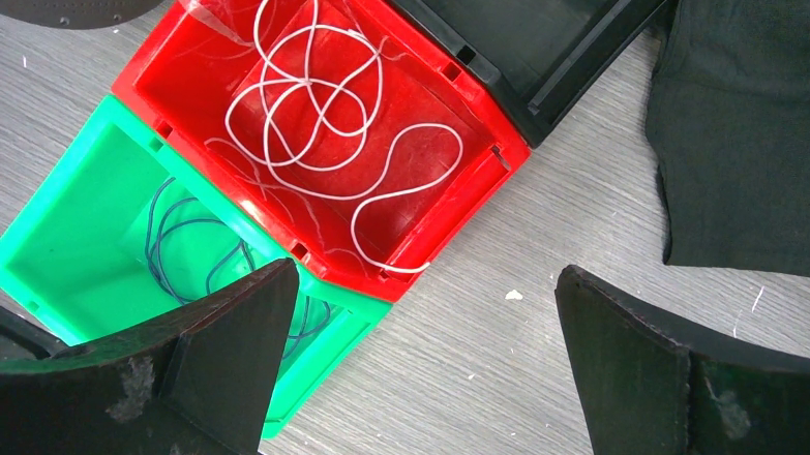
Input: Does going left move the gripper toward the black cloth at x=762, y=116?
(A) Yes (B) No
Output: (B)
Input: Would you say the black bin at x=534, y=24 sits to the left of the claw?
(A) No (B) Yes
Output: (A)
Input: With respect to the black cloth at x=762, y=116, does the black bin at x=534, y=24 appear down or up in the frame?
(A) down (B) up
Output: (B)
